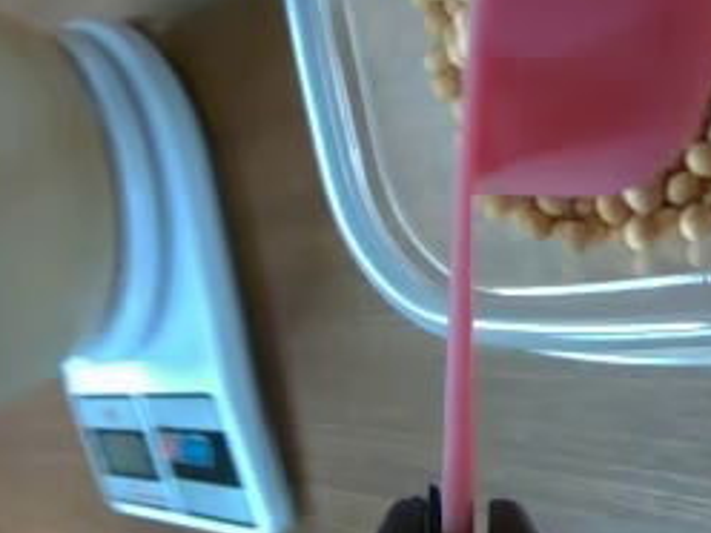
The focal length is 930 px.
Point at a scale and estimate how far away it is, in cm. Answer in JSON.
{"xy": [161, 388], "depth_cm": 37.9}
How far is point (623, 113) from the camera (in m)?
0.12
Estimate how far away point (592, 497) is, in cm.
24.9
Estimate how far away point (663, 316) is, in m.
0.14
